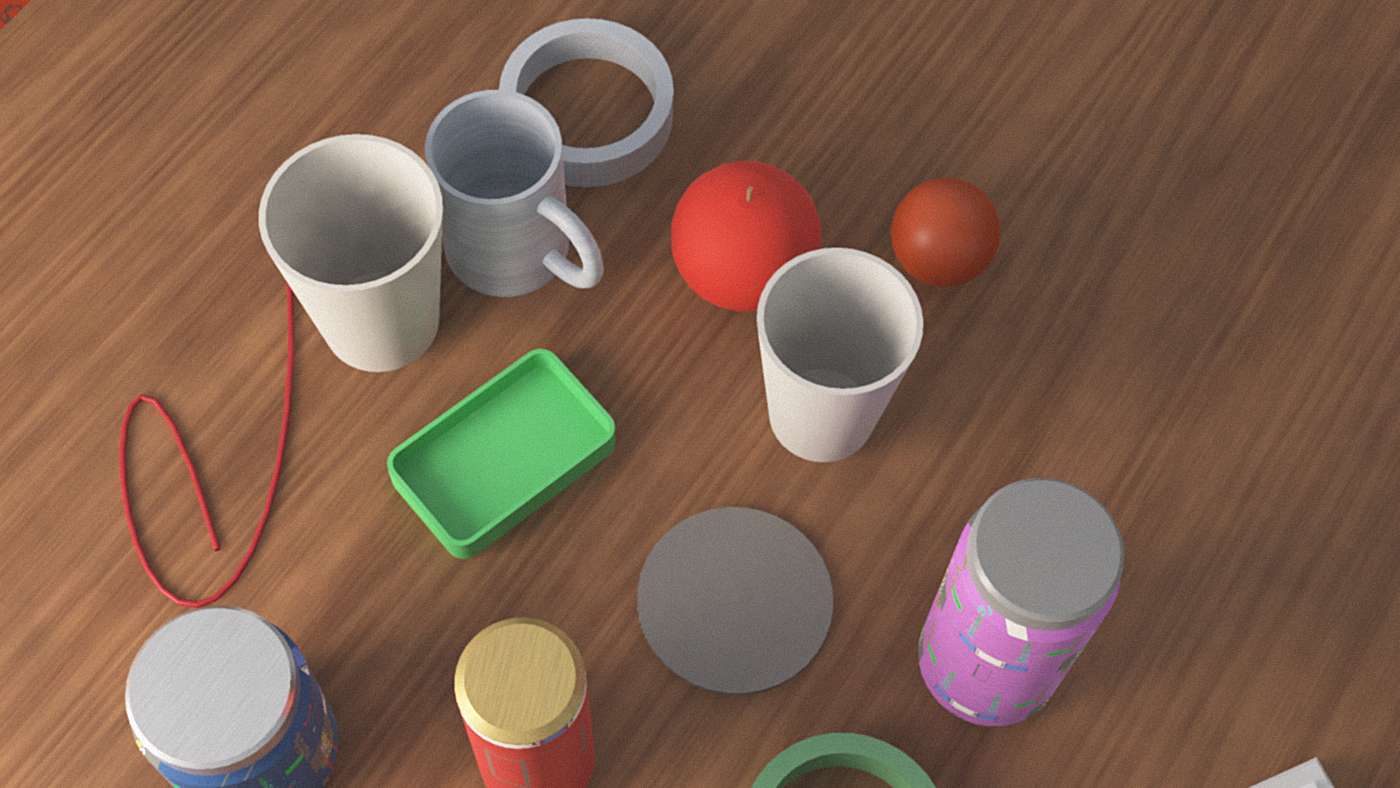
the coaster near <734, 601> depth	899 millimetres.
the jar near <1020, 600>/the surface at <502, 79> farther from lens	The surface at <502, 79>.
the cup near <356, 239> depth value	948 millimetres.
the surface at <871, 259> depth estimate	871 millimetres.
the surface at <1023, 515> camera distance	762 millimetres.
